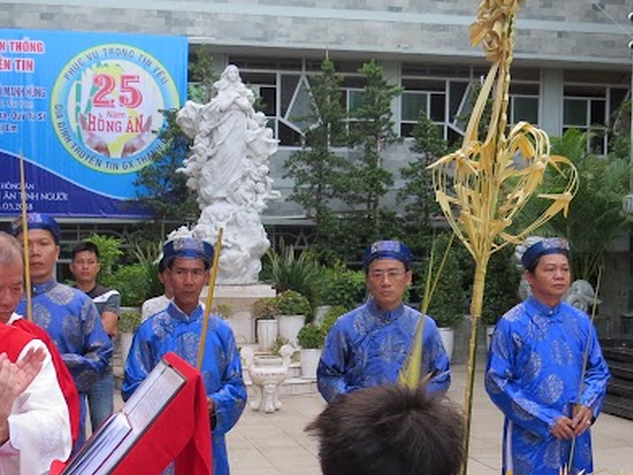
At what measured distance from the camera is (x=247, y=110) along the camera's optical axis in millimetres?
12220

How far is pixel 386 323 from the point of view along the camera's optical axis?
13.5 ft

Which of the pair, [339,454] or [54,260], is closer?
[339,454]

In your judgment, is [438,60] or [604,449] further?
[438,60]

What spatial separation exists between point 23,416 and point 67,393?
37.7 inches

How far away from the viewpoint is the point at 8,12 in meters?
17.2

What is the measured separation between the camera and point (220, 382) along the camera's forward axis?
386 cm

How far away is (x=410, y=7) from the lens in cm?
1903

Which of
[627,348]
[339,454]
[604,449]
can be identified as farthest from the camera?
[627,348]

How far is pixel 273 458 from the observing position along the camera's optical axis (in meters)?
7.52

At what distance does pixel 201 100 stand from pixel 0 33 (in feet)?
11.9

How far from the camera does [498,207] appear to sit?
2.37 m

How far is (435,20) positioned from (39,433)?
17765mm

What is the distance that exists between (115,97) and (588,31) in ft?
32.0

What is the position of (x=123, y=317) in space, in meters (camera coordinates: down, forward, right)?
(1.01, 11.53, -2.44)

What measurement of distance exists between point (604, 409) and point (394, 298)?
723 cm

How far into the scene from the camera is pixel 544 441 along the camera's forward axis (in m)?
4.05

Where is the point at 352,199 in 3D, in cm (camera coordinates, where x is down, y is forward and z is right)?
(-67, 1688, 64)

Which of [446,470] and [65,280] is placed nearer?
[446,470]

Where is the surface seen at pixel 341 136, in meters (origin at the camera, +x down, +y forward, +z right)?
(-1.81, 17.12, 0.44)

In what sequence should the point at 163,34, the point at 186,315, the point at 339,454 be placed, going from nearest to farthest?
the point at 339,454
the point at 186,315
the point at 163,34

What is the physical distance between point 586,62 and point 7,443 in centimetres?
1889

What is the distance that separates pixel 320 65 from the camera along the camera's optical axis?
19325 mm
